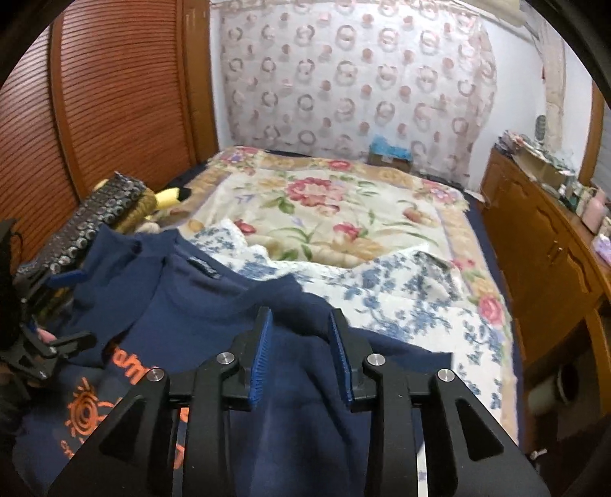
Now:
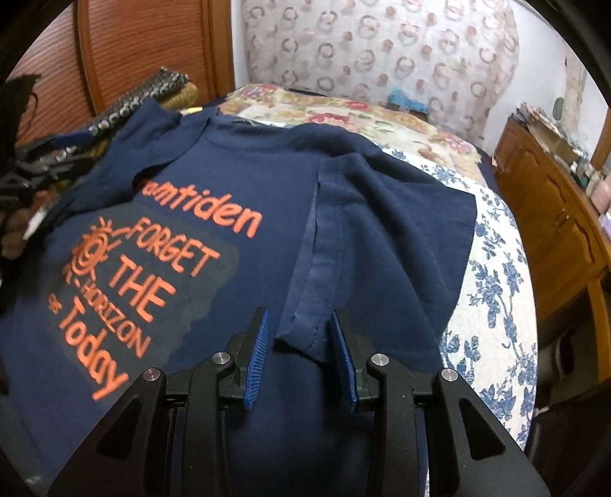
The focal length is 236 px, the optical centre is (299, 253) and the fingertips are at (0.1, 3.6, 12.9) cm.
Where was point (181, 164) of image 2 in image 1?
[143, 330]
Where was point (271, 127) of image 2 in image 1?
[228, 277]
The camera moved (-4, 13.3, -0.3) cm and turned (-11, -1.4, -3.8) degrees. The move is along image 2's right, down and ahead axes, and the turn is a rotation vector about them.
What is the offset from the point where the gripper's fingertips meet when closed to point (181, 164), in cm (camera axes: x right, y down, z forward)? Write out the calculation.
Match in image 1: (143, 330)
Lens distortion: too large to triangulate
Depth by eye ≈ 23.1 cm
Right of the camera ≈ -13.5 cm
Down from the camera ≈ -10.1 cm
From the fingertips = (right, down, depth) − fingertips = (-13.5, -10.1, 23.1) − (0.1, 3.6, 12.9) = (-13.6, -13.7, 10.2) cm
Would the fingertips close on that exact spot? no
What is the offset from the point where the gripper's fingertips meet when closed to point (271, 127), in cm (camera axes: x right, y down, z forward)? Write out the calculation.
Match in image 1: (228, 277)
Lens distortion: too large to triangulate
Depth by eye ≈ 25.8 cm
Right of the camera ≈ -3.4 cm
Down from the camera ≈ -15.5 cm
From the fingertips = (right, down, depth) − fingertips = (-3.4, -15.5, 25.8) − (0.1, 3.6, 12.9) = (-3.5, -19.1, 12.9) cm
Would the fingertips close on that exact spot? no
